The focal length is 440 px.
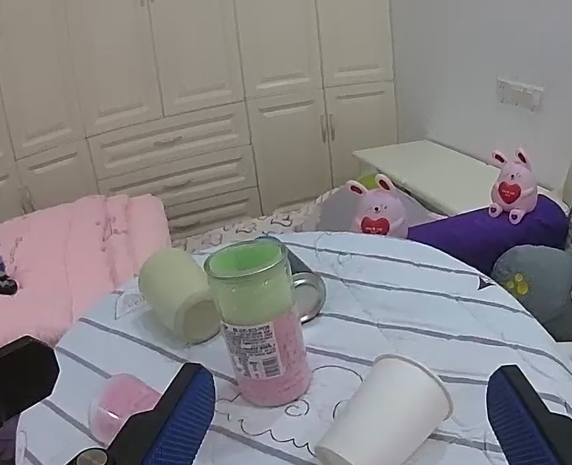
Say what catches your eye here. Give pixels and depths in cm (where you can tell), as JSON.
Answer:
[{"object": "cream cup", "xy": [179, 297], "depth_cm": 44.0}, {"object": "white paper cup", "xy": [384, 423], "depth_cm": 26.0}, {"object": "pink cup", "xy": [122, 404]}]

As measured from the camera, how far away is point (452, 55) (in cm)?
161.8

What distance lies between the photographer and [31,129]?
1.803 m

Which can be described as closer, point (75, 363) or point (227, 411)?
point (227, 411)

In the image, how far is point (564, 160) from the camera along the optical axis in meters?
1.169

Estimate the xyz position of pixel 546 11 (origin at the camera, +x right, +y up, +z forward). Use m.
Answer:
(0.773, 0.706, 1.062)

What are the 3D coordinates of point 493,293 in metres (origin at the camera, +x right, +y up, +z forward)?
(0.230, -0.067, 0.450)

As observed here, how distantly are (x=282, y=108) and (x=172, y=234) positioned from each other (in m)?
0.811

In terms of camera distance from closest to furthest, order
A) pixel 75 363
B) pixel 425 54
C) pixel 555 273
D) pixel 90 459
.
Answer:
pixel 90 459 → pixel 75 363 → pixel 555 273 → pixel 425 54

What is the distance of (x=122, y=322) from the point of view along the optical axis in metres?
0.509

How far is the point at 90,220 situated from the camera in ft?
4.519

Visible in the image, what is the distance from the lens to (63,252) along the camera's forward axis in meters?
1.168

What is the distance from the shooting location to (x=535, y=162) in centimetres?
130.1

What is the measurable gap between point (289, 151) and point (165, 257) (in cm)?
174.6

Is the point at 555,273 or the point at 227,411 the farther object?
the point at 555,273

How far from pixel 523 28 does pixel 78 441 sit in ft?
5.080

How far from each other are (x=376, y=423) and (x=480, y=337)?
0.597 ft

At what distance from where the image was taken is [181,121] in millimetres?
1992
